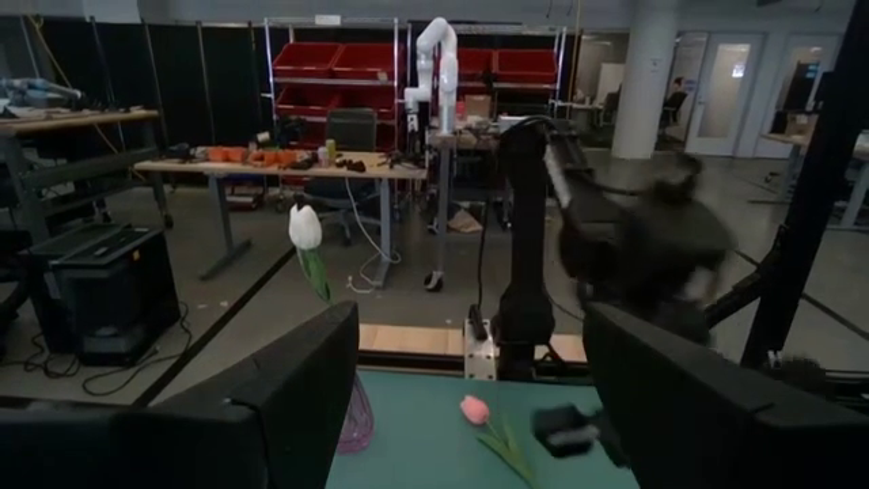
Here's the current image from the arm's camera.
Are my fingertips within 90 centimeters of the white tulip? Answer in JSON.
=> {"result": true}
